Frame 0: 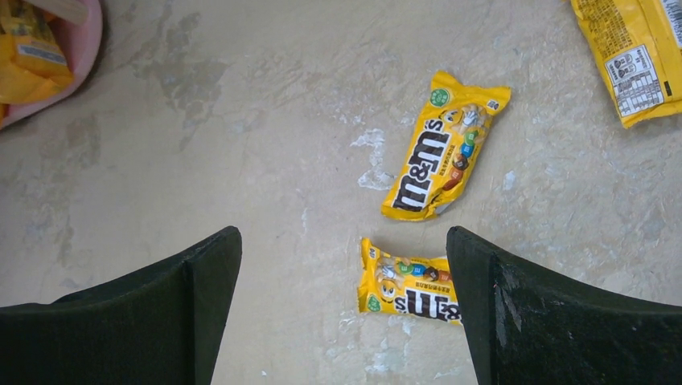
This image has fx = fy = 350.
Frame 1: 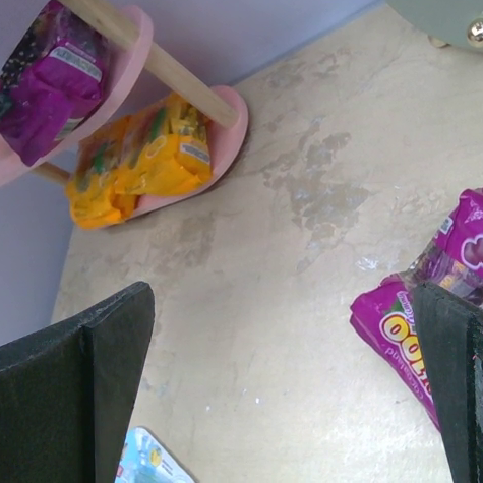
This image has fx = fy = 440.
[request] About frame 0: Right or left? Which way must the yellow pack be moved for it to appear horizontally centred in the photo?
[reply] left
